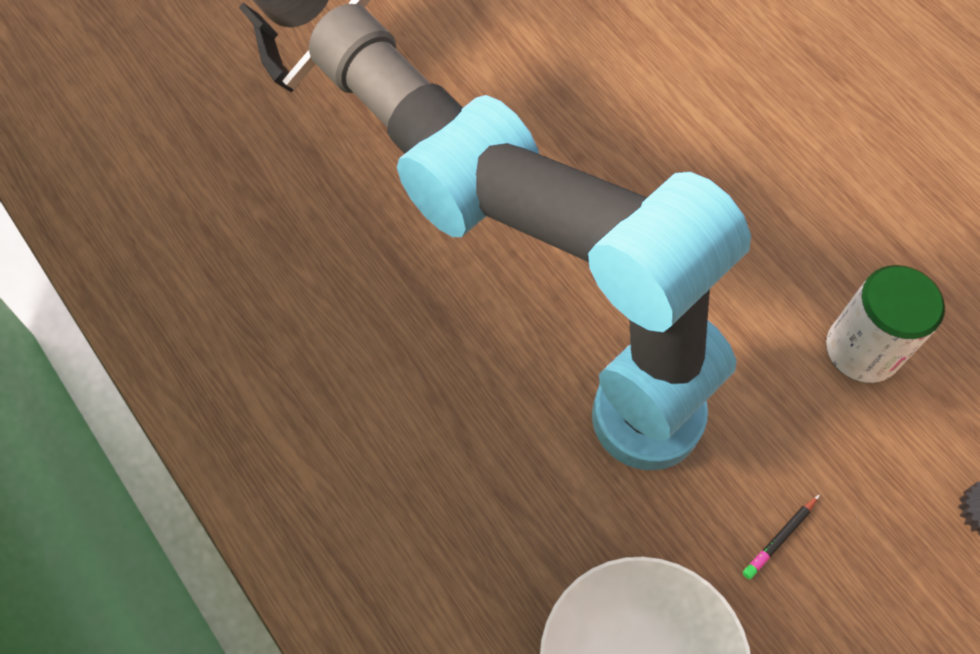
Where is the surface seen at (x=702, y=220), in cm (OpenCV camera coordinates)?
(14.7, -7.3, 72.5)

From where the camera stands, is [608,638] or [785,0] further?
[785,0]

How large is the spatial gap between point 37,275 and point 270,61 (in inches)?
41.83

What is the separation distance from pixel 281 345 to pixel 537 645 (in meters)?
0.372

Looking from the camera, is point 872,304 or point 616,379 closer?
point 616,379

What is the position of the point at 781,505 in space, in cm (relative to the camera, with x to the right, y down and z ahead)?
(26.7, 16.3, 96.4)

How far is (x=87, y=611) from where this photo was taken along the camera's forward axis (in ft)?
2.706

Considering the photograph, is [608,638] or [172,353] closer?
[608,638]

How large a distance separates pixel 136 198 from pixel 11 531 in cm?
43.9

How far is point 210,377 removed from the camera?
100.5cm

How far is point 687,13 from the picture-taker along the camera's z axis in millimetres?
1211

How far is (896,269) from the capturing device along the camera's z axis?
947 millimetres

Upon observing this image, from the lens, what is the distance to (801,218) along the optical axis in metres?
1.097

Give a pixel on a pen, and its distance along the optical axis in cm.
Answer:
[779, 539], 94.1 cm

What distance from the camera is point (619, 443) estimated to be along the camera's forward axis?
950 mm

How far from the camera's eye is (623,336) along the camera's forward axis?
3.392 feet

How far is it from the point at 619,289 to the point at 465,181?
0.494 feet

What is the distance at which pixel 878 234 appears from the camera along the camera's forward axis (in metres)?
1.090
